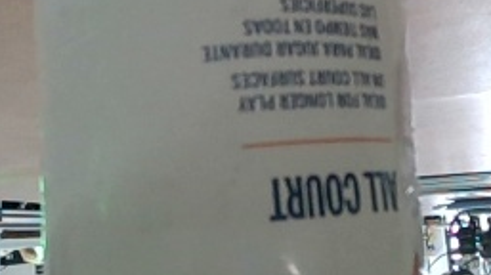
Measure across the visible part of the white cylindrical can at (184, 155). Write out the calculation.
Real span ≈ 6.0 cm
Opposite edges: (44, 159), (409, 150)
Span in the image = √((409 - 44)² + (159 - 150)²) = 365 px
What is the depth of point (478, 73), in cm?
49.2
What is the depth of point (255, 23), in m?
0.11
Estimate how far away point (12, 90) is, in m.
0.45
